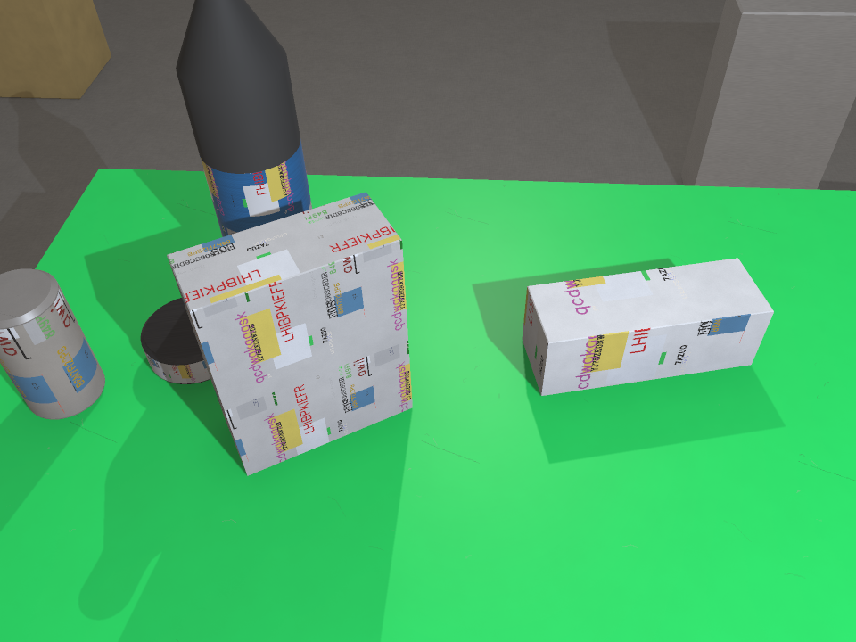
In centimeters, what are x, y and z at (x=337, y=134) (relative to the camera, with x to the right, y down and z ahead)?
(-24.3, -50.2, 207.8)

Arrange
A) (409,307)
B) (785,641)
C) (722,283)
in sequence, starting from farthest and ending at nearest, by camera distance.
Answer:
(409,307)
(722,283)
(785,641)

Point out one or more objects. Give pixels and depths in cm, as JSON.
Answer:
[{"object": "can", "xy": [45, 346], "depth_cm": 60.6}]

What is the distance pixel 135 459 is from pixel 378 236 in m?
0.289

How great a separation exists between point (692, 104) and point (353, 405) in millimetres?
1833

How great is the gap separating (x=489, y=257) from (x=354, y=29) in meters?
1.934

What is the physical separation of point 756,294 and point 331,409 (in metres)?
0.369

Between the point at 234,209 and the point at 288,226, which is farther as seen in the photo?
the point at 234,209

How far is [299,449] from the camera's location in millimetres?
630

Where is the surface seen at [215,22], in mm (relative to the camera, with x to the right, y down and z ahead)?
(-158, -222, 574)

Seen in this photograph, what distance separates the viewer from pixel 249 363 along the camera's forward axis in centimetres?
53.9

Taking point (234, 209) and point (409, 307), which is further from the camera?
point (409, 307)

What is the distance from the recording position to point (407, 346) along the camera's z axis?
23.89 inches

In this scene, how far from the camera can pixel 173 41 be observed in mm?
2471

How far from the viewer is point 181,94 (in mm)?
2239

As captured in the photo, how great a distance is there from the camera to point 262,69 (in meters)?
0.596

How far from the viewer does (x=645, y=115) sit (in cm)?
210.6

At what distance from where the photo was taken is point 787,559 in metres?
0.563
